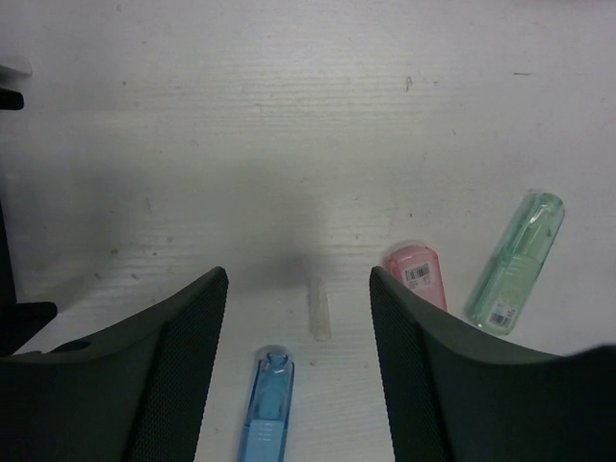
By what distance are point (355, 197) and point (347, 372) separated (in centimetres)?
10.3

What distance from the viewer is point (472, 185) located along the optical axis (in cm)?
20.7

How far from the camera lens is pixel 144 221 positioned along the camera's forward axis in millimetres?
187

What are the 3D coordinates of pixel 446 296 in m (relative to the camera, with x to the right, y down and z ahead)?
(0.077, 0.037, 0.219)

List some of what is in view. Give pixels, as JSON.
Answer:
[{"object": "small clear stub", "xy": [317, 309]}]

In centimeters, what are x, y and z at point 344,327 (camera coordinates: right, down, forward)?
(1.7, 5.3, 21.4)

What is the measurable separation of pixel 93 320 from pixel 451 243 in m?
0.198

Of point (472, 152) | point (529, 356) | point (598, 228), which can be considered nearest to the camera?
point (529, 356)

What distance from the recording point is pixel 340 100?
188 mm

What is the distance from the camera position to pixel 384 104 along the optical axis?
191mm

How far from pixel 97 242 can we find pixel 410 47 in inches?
7.25

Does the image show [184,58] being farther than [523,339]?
No

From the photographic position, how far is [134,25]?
0.168m

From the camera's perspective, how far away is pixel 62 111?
17.1 centimetres

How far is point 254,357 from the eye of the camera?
210mm

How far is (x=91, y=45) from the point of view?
0.550 ft

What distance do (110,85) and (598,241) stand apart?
0.926ft
